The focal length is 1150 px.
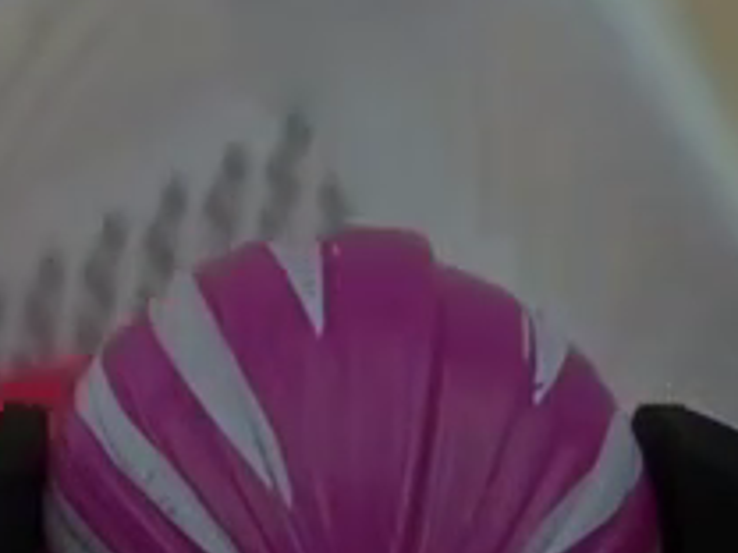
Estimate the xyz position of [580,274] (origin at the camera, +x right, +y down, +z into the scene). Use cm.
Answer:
(3.2, 0.0, 18.5)

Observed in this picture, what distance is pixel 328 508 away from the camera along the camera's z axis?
0.283 feet

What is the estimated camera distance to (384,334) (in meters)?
0.092

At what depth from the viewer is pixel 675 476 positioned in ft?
0.327

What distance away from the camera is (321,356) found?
91 millimetres

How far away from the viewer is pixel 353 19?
0.183 meters

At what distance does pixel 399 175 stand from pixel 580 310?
3.6cm

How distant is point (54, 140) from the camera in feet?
0.600

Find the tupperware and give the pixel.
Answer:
(157,8)

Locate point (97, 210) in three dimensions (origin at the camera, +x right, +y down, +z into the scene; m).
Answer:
(-0.045, -0.011, 0.184)

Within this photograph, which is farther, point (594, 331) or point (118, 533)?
point (594, 331)

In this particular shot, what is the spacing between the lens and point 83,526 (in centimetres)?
9.0

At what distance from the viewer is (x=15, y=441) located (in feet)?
0.308

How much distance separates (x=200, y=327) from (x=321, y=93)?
10.1cm

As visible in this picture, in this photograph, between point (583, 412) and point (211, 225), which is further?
point (211, 225)

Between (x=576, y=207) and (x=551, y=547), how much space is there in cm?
9.5

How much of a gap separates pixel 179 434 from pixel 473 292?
0.028 metres
